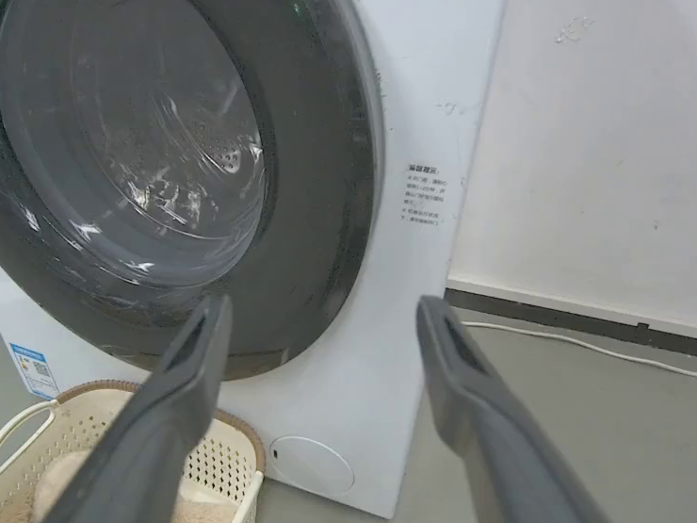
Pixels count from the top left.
distant one of the surface at (x=664, y=246), the door at (x=322, y=184) = surface at (x=664, y=246)
the surface at (x=221, y=288) depth from viewpoint (m) = 0.45
viewer distance to the surface at (x=523, y=137) (m) = 0.84
